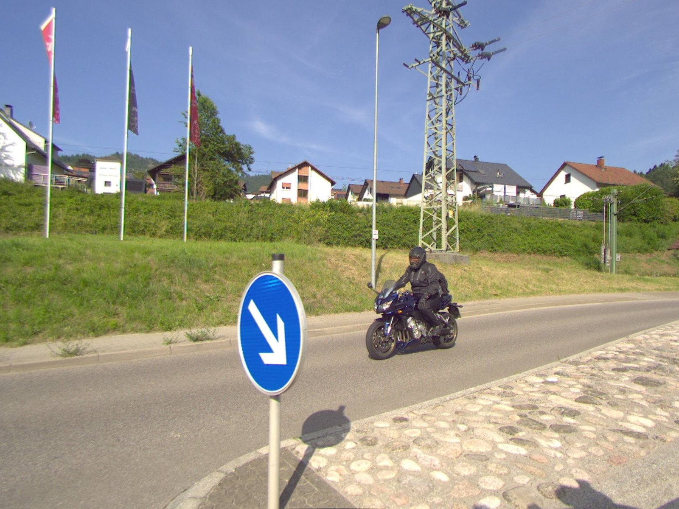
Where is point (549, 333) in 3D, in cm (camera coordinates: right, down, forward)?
(409, 147, 815)

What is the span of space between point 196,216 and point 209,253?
24104mm

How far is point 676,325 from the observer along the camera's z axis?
8467 mm

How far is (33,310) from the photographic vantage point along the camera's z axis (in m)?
7.16

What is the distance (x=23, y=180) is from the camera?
33.7m

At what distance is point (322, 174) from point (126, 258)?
71.6m

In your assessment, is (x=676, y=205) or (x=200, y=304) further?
(x=676, y=205)

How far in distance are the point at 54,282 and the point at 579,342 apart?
970 cm

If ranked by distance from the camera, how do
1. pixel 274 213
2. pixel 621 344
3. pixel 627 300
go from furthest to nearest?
pixel 274 213 → pixel 627 300 → pixel 621 344

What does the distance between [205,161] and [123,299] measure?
35.3 metres

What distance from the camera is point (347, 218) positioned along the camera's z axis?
38.5m

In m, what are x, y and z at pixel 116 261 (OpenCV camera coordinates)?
(-4.96, 0.15, 9.28)

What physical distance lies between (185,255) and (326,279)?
12.8ft

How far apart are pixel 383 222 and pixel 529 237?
53.2ft

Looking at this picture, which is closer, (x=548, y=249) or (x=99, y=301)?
(x=99, y=301)

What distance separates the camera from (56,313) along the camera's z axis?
24.1ft

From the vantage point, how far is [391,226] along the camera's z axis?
3861 cm

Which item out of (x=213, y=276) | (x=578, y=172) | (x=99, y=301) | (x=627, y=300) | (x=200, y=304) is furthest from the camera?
(x=578, y=172)

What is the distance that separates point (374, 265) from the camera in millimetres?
14346

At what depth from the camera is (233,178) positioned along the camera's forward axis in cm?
3983

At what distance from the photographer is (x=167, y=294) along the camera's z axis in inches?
348

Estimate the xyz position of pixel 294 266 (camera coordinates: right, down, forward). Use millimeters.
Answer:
(-1291, 329, 11977)

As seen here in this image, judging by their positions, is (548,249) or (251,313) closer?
(251,313)
